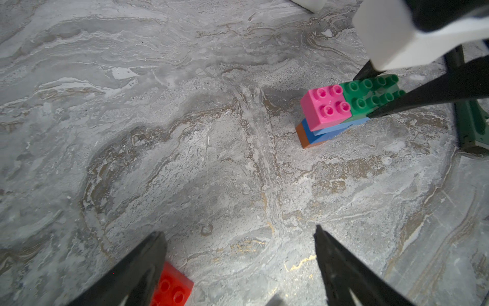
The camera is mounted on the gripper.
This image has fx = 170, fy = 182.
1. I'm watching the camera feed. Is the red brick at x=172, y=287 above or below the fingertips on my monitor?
Below
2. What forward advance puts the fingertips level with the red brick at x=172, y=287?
2.5 centimeters
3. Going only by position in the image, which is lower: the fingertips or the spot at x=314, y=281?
The spot at x=314, y=281
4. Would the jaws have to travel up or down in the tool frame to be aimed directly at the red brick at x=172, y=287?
Down
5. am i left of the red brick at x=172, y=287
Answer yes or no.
No
